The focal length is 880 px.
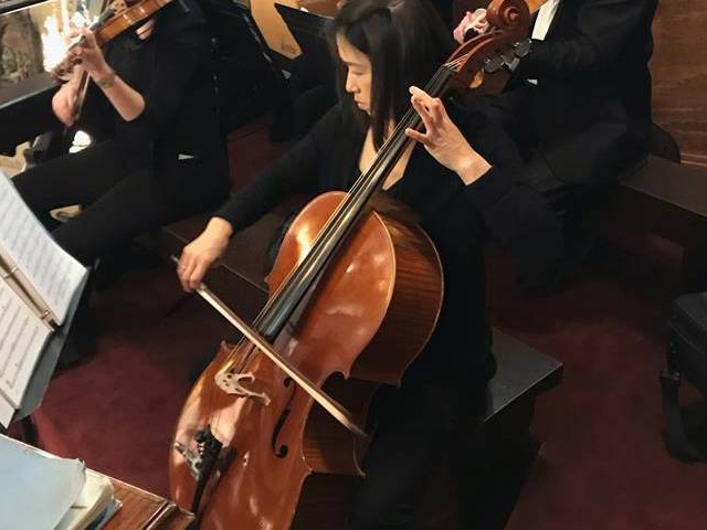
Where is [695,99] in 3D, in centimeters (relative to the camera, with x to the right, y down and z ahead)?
(100, -48, 259)

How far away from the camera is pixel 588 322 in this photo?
220 cm

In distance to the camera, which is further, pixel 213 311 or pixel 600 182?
pixel 213 311

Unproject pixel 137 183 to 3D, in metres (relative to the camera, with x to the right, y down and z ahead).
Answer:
(-0.52, -0.20, 2.12)

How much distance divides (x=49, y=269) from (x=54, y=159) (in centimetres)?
104

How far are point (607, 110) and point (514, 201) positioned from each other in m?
0.81

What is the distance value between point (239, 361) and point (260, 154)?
1424 millimetres

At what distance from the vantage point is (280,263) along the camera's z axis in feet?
4.76

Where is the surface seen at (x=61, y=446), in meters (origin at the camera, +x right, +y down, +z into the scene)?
(-0.65, 0.40, 1.95)

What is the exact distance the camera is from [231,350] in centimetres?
148

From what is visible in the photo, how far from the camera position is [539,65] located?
75.5 inches

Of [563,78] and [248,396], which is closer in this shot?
[248,396]

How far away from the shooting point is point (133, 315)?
2384mm

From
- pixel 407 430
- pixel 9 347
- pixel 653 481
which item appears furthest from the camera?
pixel 653 481

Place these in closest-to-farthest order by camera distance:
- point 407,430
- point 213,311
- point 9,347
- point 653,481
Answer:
point 9,347 → point 407,430 → point 653,481 → point 213,311

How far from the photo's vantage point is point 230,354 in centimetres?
145

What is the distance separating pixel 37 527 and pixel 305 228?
75cm

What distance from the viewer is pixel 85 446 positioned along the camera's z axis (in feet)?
6.42

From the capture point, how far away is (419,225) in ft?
4.43

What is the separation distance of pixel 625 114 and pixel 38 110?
147 cm

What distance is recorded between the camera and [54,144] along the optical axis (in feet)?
8.06

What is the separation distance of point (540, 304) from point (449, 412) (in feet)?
2.98

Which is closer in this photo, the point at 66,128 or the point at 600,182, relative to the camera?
the point at 600,182
